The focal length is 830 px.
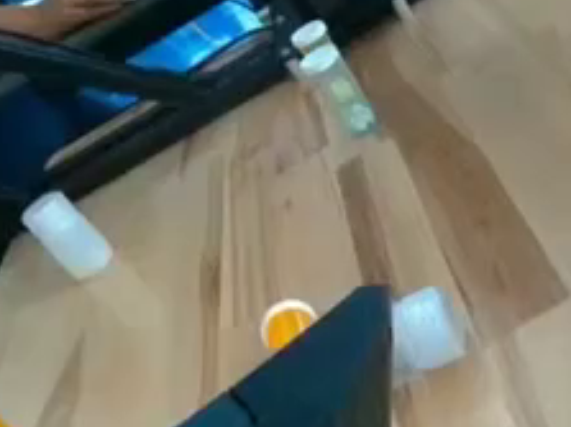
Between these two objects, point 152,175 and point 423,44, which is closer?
point 423,44

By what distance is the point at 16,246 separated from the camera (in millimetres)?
783

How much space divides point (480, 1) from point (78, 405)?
0.41 metres

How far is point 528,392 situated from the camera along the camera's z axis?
0.31 m

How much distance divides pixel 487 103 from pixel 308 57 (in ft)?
0.50

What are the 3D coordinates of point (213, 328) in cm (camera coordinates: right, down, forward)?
(-3.7, 6.4, 48.3)

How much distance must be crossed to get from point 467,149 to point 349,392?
0.41 meters

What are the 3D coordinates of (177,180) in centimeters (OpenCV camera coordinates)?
(-8.2, -2.8, 69.8)

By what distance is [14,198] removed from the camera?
2.624ft

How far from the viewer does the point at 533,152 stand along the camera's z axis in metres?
0.43

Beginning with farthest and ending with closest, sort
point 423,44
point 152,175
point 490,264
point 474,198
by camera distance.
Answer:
point 152,175
point 423,44
point 474,198
point 490,264

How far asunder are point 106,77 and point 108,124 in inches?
4.80

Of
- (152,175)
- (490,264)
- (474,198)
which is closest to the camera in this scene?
(490,264)

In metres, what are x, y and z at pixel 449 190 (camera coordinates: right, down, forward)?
(0.091, -0.013, 0.449)

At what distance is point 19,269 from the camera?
2.412 ft

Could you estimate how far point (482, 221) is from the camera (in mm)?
409

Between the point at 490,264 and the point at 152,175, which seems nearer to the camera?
the point at 490,264

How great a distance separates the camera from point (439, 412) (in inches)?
12.92

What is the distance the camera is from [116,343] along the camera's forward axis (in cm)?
53.4

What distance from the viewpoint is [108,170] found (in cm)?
79.1

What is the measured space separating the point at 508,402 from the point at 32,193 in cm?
60.4

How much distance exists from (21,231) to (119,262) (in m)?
0.21
